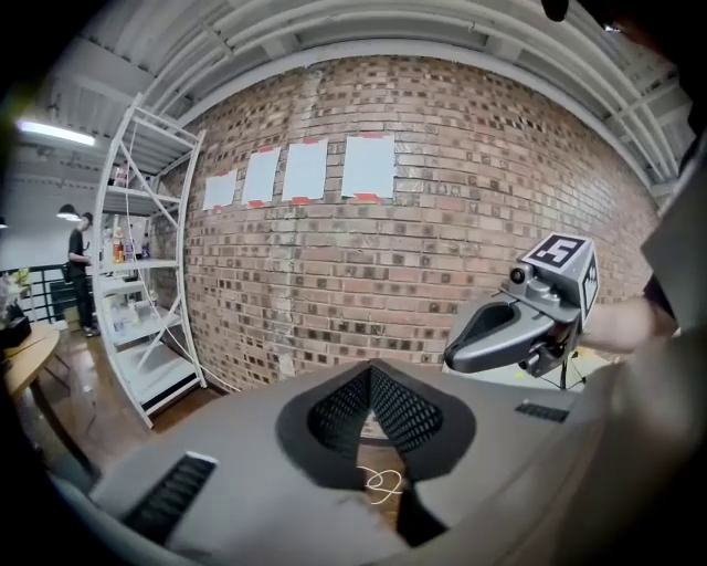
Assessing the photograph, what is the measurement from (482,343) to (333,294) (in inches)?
24.86

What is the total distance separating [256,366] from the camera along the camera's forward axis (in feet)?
2.65

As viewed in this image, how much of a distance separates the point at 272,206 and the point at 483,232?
95.3cm

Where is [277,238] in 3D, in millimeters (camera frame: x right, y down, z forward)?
(-400, -186, 714)

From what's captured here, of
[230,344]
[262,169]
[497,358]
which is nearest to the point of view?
[497,358]

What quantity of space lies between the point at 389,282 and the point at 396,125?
2.344 ft

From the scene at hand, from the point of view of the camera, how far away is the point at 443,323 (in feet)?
2.15

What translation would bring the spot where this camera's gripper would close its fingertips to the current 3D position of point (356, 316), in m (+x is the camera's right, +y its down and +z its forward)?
(-0.040, 0.112, 0.590)

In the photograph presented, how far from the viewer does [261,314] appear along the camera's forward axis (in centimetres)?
76.6

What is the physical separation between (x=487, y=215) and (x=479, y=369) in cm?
72.1

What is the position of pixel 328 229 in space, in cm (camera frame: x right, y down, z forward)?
(-14.8, -20.6, 68.0)

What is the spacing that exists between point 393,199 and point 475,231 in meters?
0.36

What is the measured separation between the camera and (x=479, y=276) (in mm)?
617

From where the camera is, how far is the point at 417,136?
1.922 ft

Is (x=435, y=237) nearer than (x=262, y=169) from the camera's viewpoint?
Yes

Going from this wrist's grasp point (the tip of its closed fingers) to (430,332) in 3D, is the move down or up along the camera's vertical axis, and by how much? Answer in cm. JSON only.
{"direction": "down", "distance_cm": 17.8}

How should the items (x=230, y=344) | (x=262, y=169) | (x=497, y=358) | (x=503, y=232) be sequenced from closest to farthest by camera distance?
(x=497, y=358)
(x=503, y=232)
(x=262, y=169)
(x=230, y=344)

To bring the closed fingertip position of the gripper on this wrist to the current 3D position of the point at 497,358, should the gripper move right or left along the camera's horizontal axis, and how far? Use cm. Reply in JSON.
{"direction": "right", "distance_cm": 10.2}

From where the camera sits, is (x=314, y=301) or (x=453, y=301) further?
(x=314, y=301)

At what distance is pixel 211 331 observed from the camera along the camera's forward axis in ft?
2.75

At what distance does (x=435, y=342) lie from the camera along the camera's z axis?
666mm

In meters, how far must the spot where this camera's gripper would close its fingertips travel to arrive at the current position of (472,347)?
0.08

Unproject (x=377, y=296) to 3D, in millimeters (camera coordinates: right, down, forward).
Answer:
(55, 77, 681)

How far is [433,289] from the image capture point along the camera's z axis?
64.8cm

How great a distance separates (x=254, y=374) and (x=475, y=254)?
51.96 inches

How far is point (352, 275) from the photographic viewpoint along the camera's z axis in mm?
686
